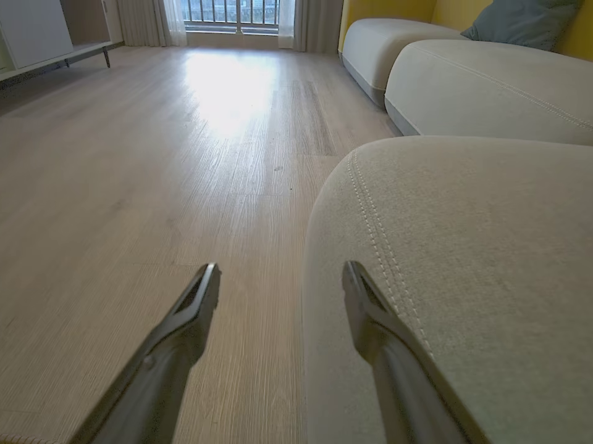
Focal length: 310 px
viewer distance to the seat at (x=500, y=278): 17 centimetres
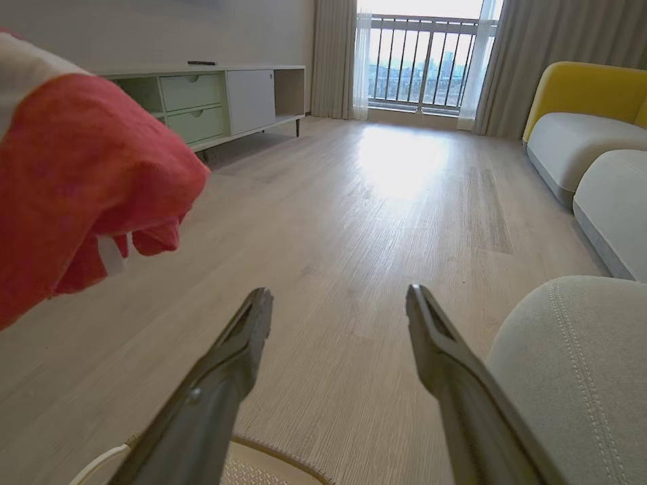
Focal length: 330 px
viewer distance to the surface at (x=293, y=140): 258 centimetres
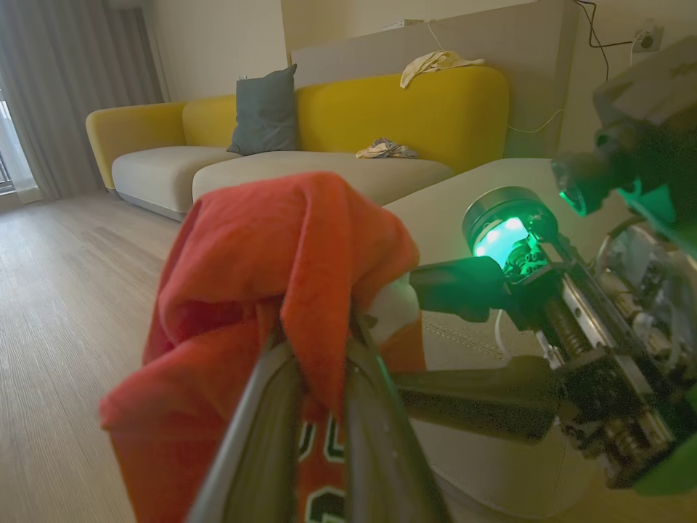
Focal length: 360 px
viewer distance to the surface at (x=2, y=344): 104 centimetres
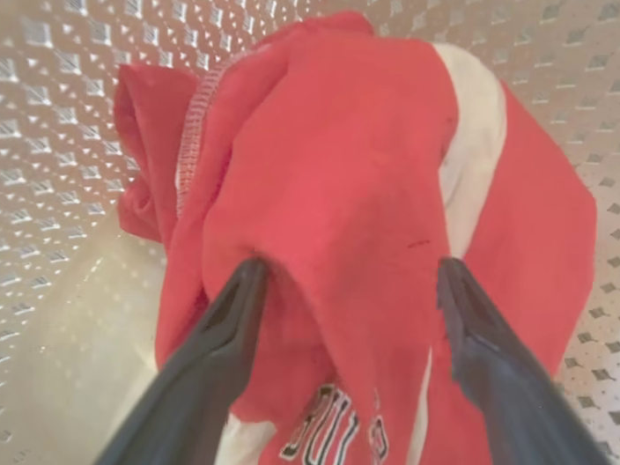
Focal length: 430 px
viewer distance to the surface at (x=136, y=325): 21 centimetres
